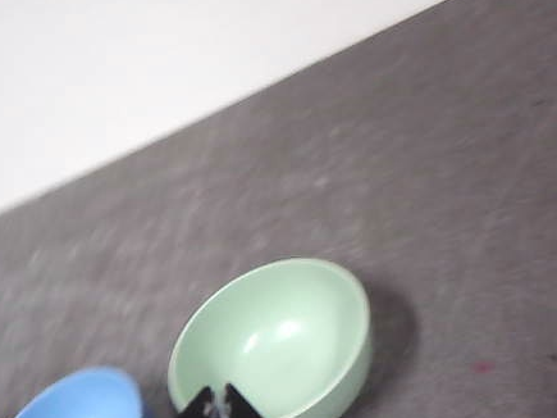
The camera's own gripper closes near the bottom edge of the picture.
**Question:** What's the along-axis gap between the gripper tips and the top bowl at (283, 332)?
**Answer:** approximately 270 mm

**Question:** lateral offset of the top bowl at (283, 332) from the gripper fingers?
**Answer:** right 49 mm

